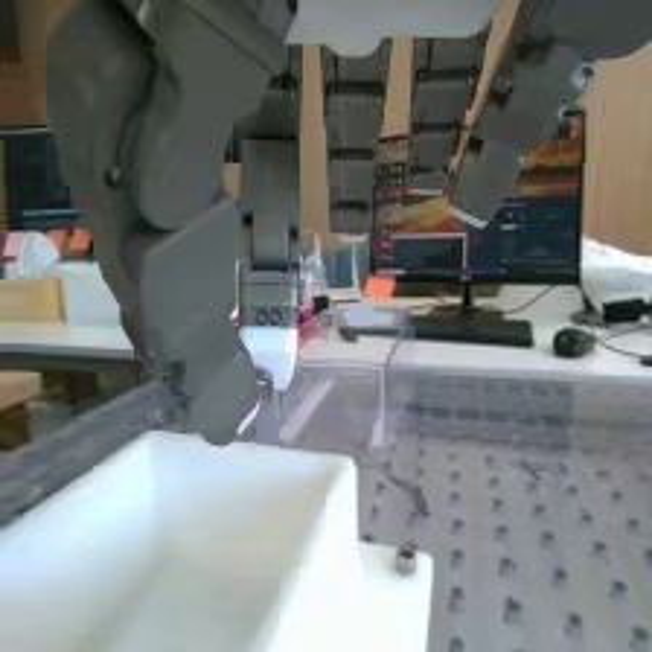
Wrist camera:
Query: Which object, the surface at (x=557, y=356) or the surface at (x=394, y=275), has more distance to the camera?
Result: the surface at (x=394, y=275)
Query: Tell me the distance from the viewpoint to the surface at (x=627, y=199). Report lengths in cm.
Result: approx. 222.9 centimeters
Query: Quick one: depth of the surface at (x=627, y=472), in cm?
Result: approx. 28.4 centimeters
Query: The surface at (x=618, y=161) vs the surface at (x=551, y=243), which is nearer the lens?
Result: the surface at (x=551, y=243)
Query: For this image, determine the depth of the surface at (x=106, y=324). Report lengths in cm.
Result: approx. 107.6 centimeters
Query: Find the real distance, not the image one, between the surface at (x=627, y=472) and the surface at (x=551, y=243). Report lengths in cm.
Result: approx. 81.3 centimeters
